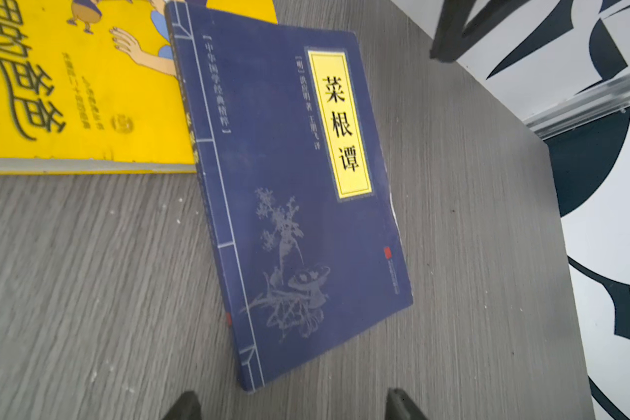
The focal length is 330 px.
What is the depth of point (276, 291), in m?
0.178
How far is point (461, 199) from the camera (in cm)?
34.5
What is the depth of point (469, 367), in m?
0.283
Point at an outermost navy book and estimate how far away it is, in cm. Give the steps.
Location: (274, 84)
Edges: (261, 21), (328, 349)
Size in pixels = √((328 - 261)² + (349 - 21)²) = 335 px
Actual size ≈ 18.4 cm
Depth = focal length × actual size / size in pixels = 330 × 18.4 / 335 = 18.1 cm
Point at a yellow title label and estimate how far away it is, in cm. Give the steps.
Location: (330, 62)
Edges: (326, 51), (354, 196)
Size in pixels = √((354 - 326)² + (196 - 51)²) = 148 px
Actual size ≈ 9.3 cm
Depth = focal length × actual size / size in pixels = 330 × 9.3 / 148 = 20.7 cm
